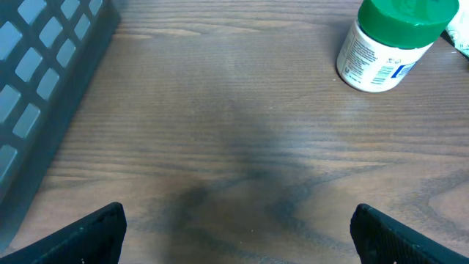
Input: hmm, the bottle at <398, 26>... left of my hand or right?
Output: right
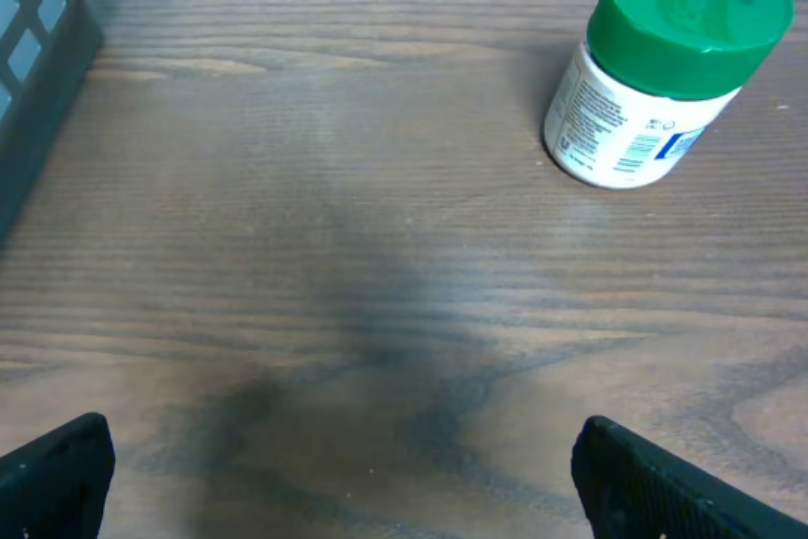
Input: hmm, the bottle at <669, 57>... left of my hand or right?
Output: right
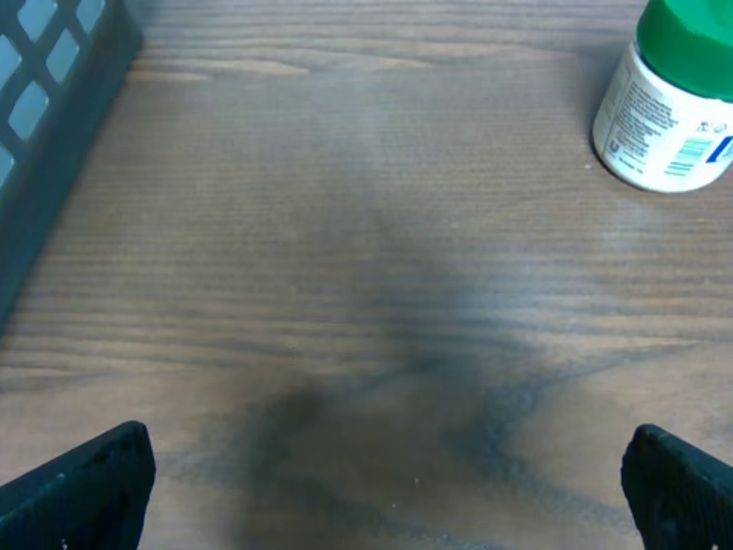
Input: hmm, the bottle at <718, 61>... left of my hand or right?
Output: right
